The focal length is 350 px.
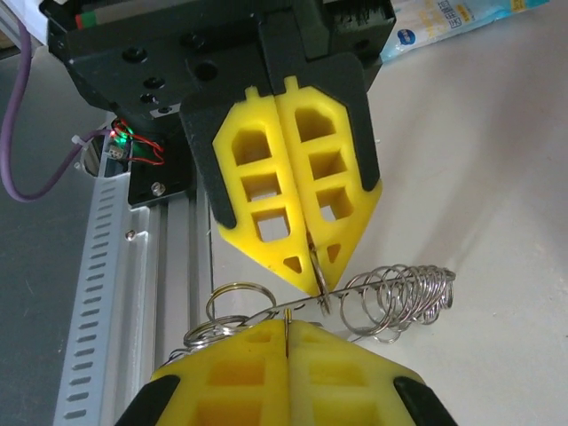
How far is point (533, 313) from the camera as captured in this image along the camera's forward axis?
0.717ft

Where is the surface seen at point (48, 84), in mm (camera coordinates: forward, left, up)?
(508, 344, 189)

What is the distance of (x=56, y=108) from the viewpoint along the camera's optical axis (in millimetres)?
471

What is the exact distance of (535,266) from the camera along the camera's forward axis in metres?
0.232

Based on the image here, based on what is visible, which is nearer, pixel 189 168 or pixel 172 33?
pixel 172 33

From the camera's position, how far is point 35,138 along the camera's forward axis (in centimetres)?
44.7

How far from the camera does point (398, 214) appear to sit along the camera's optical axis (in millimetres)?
275

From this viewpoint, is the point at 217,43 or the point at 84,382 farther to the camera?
the point at 84,382

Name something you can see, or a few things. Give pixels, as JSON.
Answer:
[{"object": "keyring", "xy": [395, 301]}]

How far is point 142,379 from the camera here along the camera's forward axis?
0.258 meters

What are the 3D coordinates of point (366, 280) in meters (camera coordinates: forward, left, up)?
(0.244, -0.059, -0.048)

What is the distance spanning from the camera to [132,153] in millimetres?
368

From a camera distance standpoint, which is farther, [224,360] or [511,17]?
[511,17]

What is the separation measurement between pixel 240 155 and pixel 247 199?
0.043 feet

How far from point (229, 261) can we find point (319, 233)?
199mm

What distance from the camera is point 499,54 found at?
33.2 cm

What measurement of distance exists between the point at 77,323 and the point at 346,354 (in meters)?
0.300

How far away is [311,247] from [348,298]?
155mm
